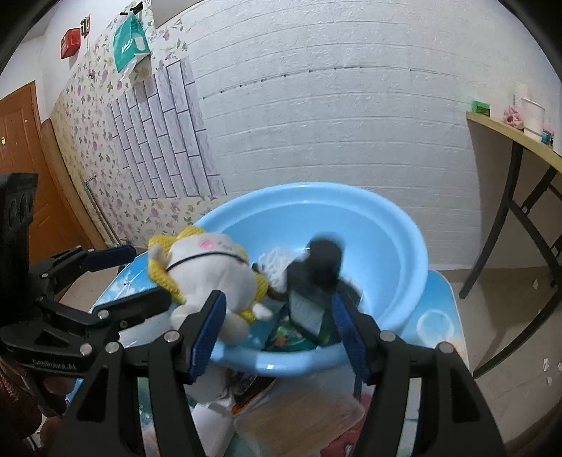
- distance camera point (373, 63)
[1] 0.622 metres [2] 0.957 metres [3] 0.404 metres [4] 1.473 metres
- 3
- closer one? point (145, 360) / point (412, 193)
[1] point (412, 193) [2] point (145, 360)
- 2
- Give me the range from the camera to point (324, 87).
[1] 0.177 metres [2] 0.297 metres [3] 0.498 metres [4] 0.837 metres
- 3
- So which is further, point (352, 150) or point (394, 102)?
[1] point (394, 102) [2] point (352, 150)
- 2
- Estimate the distance between the camera and point (420, 296).
[1] 0.031 metres [2] 0.230 metres [3] 0.061 metres [4] 0.118 metres
- 4
